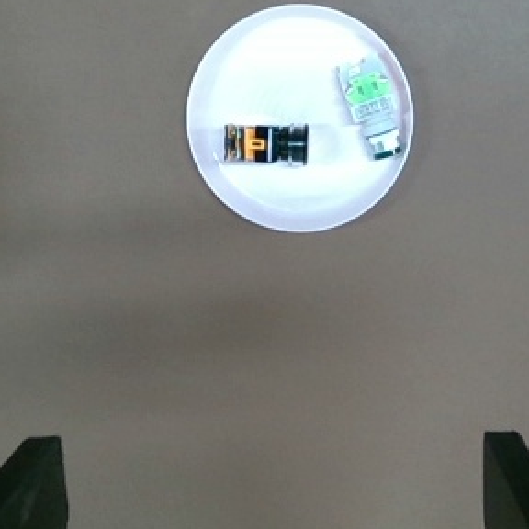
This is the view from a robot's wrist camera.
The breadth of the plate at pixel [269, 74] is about 18 cm.
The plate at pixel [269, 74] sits 59 cm from the camera.
